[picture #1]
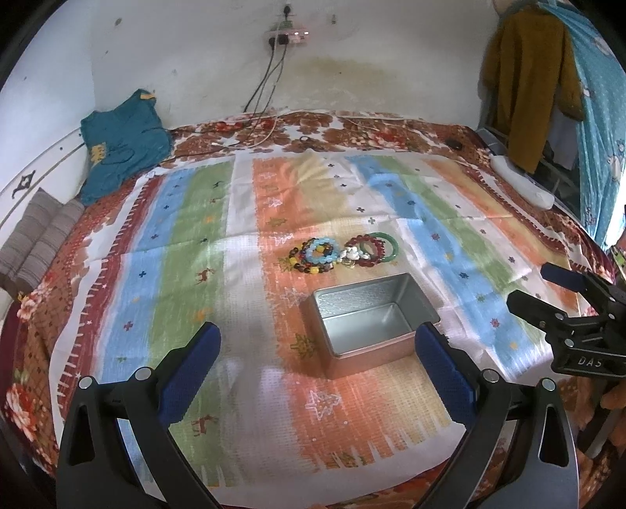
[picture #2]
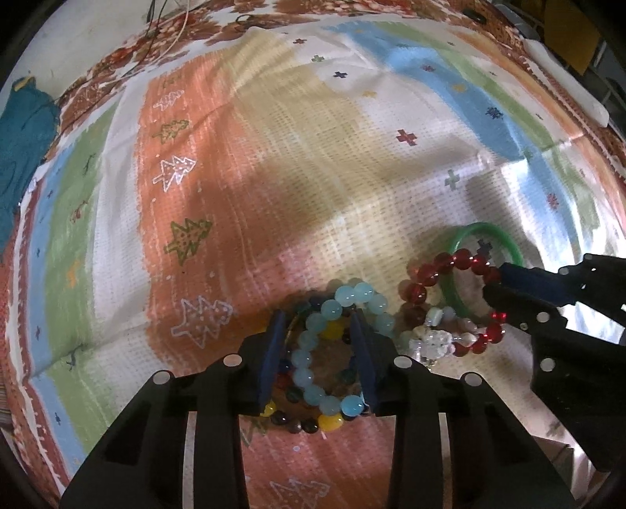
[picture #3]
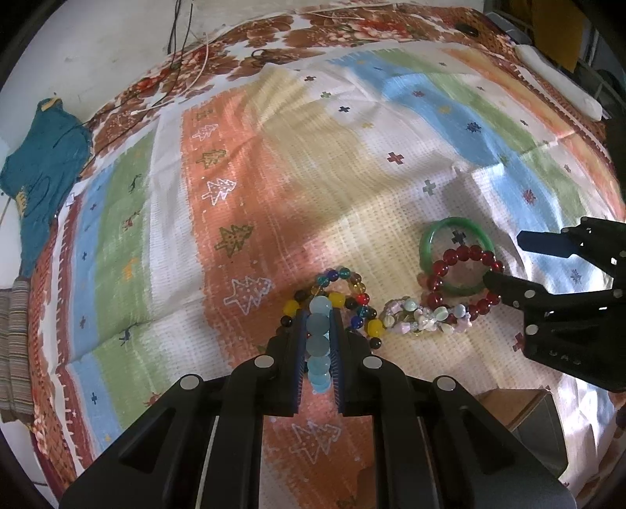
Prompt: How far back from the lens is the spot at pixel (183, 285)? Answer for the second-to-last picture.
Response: About 13.8 cm.

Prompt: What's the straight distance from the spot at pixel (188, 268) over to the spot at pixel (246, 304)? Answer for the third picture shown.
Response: Estimated: 8.0 cm.

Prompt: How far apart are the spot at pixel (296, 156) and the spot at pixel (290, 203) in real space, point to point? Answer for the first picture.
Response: They're about 28.9 cm apart.

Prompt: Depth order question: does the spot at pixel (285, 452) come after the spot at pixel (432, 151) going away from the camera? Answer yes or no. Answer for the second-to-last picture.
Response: no

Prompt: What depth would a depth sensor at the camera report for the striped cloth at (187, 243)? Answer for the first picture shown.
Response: It's 40.7 cm away.

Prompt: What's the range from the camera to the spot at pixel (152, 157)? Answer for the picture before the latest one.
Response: About 17.7 cm.

